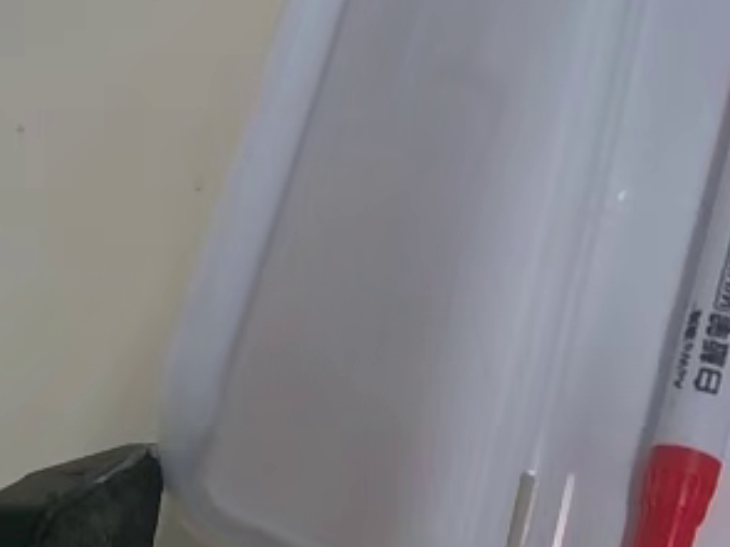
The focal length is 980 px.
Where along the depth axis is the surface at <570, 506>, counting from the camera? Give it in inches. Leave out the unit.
7.4
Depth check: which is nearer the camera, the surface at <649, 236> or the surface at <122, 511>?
surface at <122, 511>
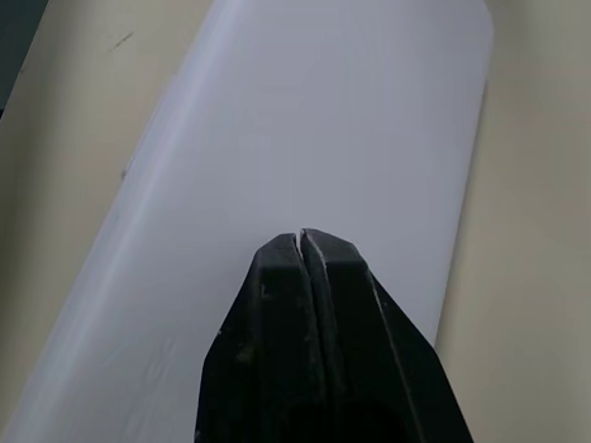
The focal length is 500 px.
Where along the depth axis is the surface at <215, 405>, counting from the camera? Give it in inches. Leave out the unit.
2.4
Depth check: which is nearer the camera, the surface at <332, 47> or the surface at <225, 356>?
surface at <225, 356>
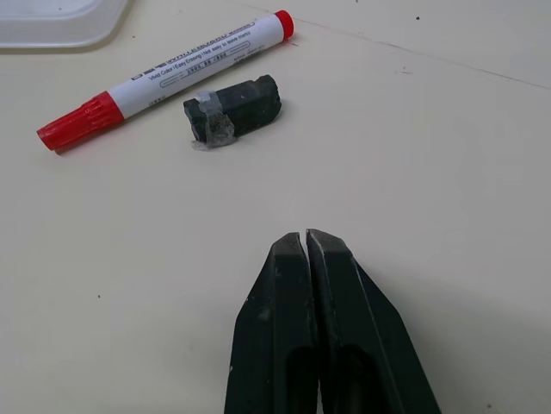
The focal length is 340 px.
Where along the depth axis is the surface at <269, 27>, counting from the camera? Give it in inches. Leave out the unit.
6.5
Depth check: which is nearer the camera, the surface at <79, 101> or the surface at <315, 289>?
surface at <315, 289>
